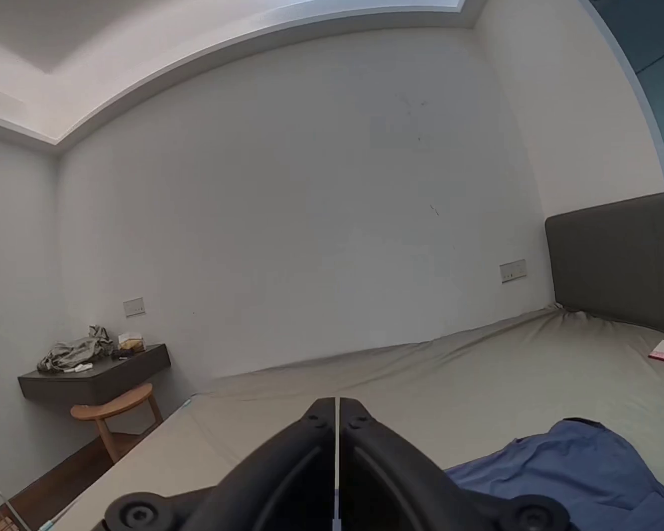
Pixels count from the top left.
Prompt: How far off is pixel (233, 250) from whoever took this picture? Answer in a sentence.
Response: In this image, the depth of pixel (233, 250) is roughly 1.43 m.

Prompt: Say which is nearer to the lens: pixel (142, 250) or the wall shelf at pixel (95, 381). Answer in a sentence.
Response: Between pixel (142, 250) and the wall shelf at pixel (95, 381), the lens is nearest to the wall shelf at pixel (95, 381).

Prompt: depth of pixel (559, 195)
Answer in a sentence.
Response: The range from the camera to pixel (559, 195) is 1.16 m.

